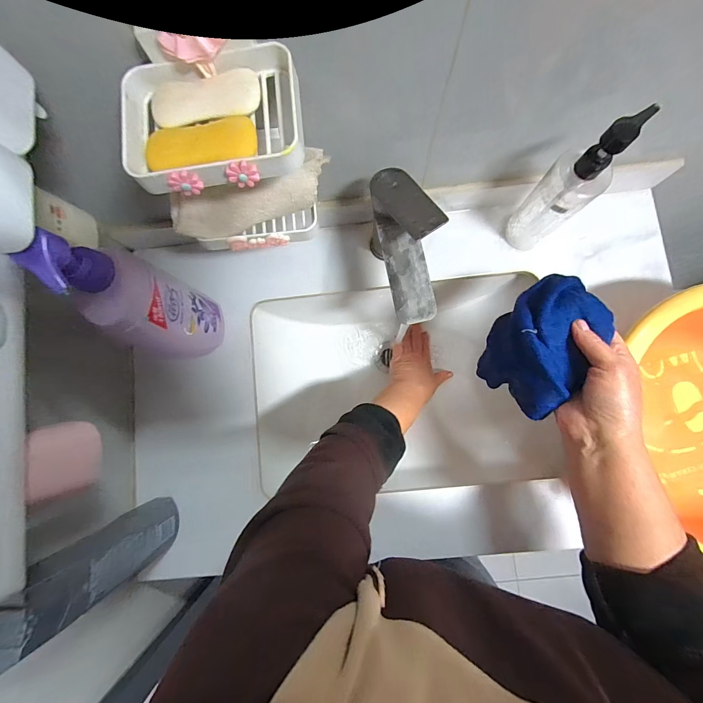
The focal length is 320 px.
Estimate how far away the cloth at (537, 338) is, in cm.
36.1
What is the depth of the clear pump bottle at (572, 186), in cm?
37.8
